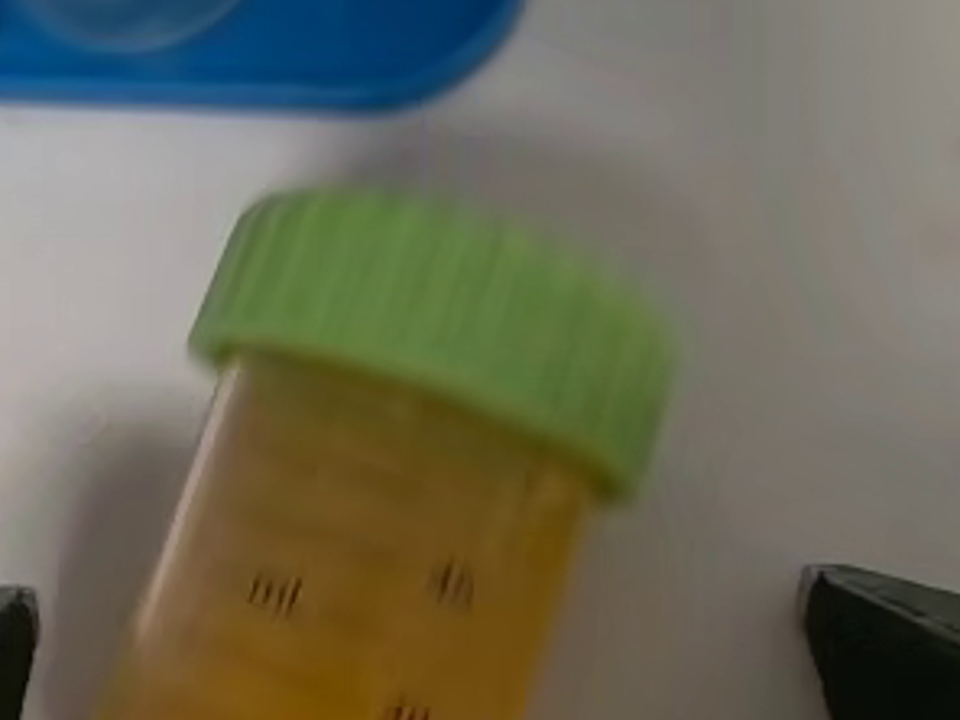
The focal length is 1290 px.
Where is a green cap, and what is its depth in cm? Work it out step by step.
Position in the image: (442, 325)
Edge pixels: (227, 247), (667, 393)
Span in pixels = √((667 - 227)² + (393 - 247)²) = 464 px
Real span ≈ 3.4 cm
Depth = focal length × real span / span in pixels = 1290 × 3.4 / 464 = 9.5 cm
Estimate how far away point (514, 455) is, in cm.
8.9
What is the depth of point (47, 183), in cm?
12.5
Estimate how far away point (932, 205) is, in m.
0.107
